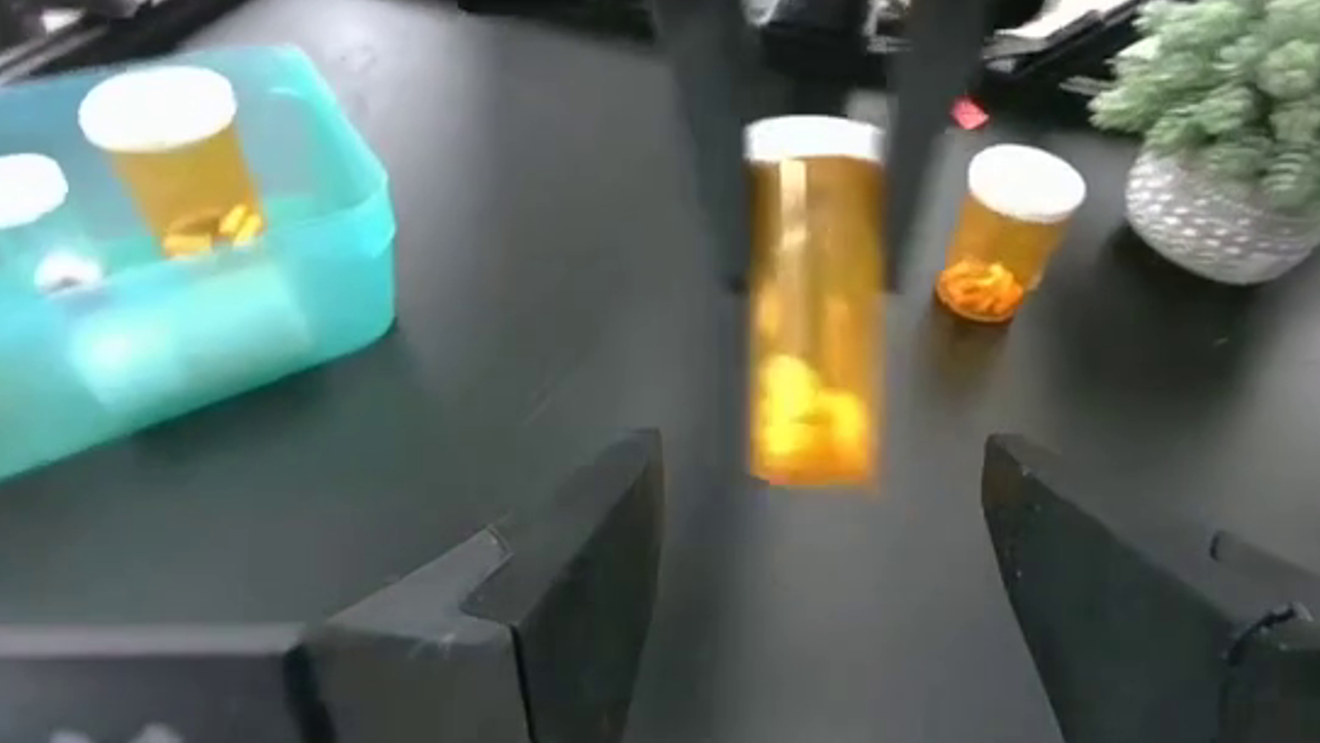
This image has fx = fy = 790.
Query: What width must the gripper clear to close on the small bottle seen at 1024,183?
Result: 1.6 in
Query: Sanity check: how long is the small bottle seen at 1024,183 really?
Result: 3.0 in
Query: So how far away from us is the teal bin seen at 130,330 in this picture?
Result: 9.2 in
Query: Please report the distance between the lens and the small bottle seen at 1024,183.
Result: 12.5 in
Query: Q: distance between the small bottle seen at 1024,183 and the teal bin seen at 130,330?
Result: 12.3 in
